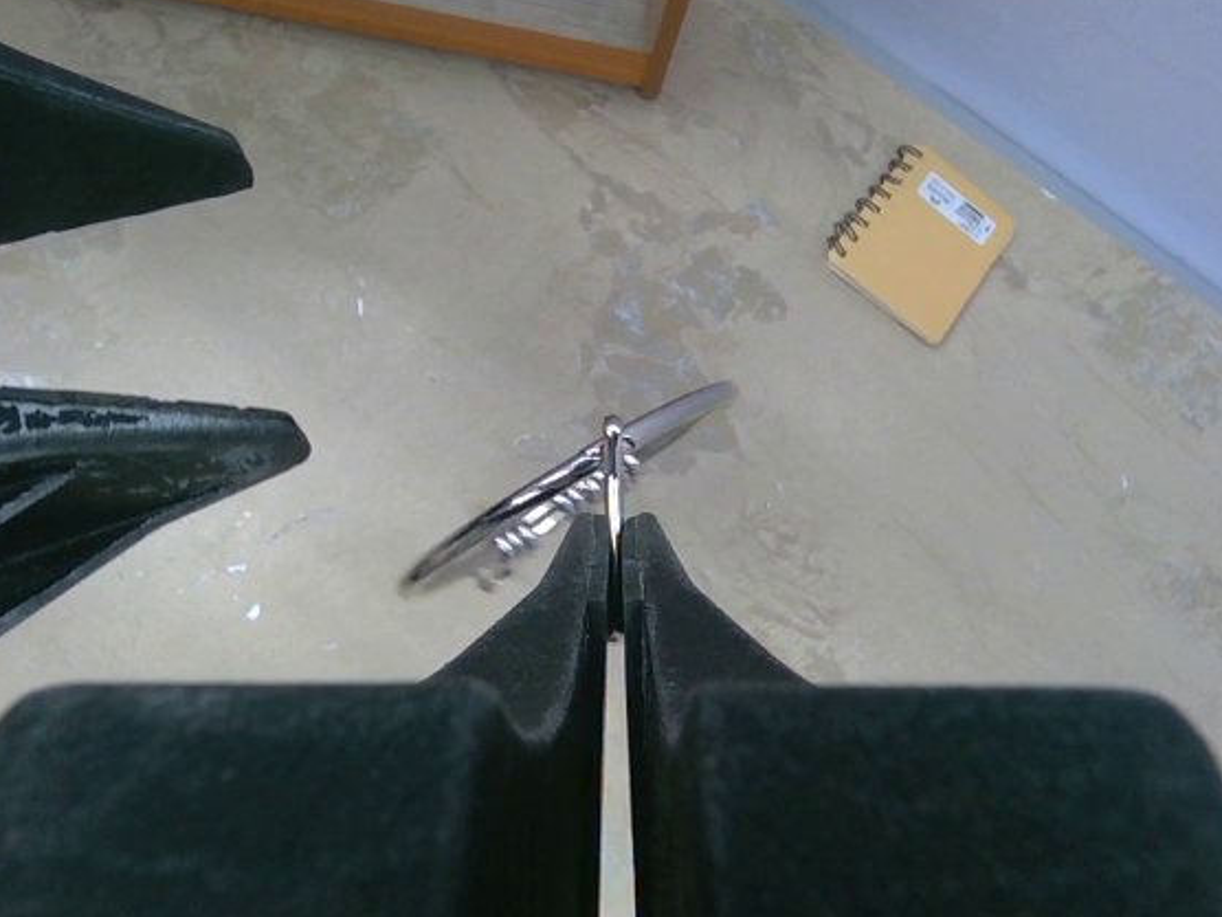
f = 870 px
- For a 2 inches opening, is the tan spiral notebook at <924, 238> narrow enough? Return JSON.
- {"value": false}
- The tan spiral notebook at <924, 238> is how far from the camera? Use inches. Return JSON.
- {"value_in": 19.6}
